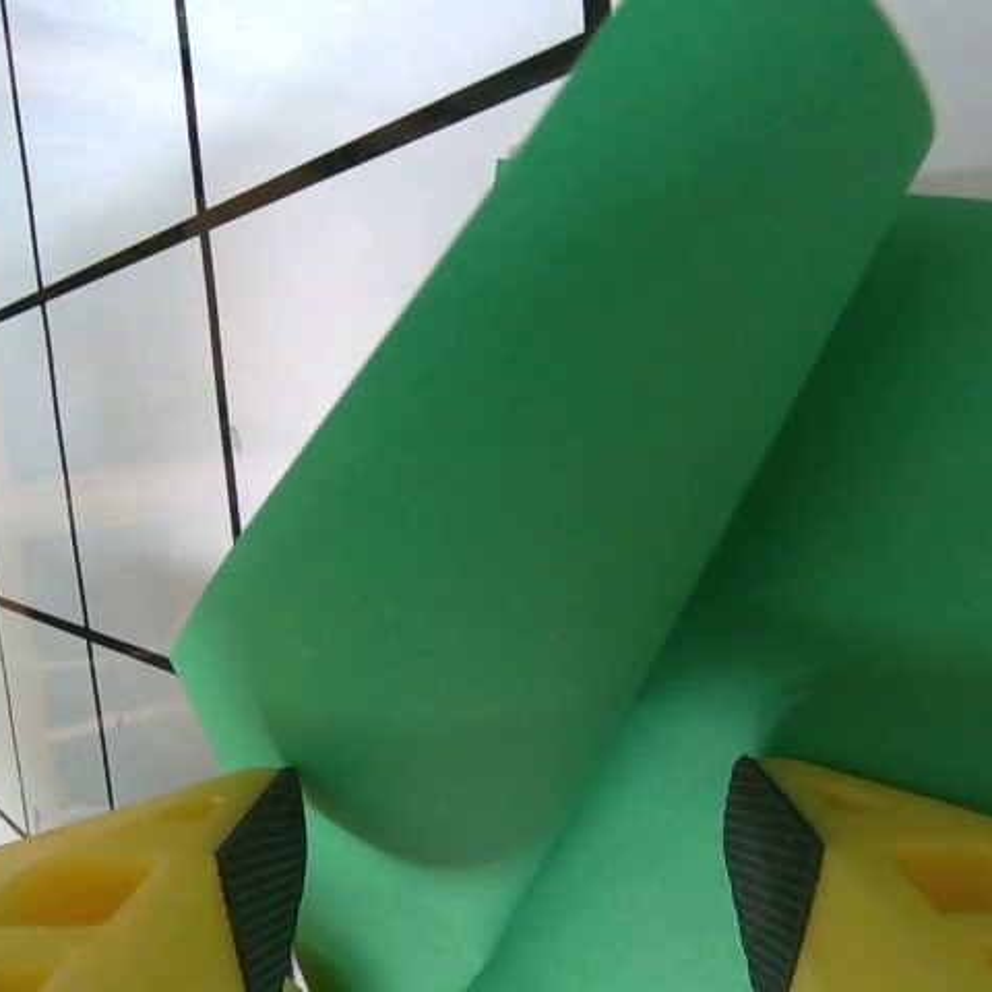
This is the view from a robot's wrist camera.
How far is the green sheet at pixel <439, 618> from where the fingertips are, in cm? Roughly 2.8 centimetres
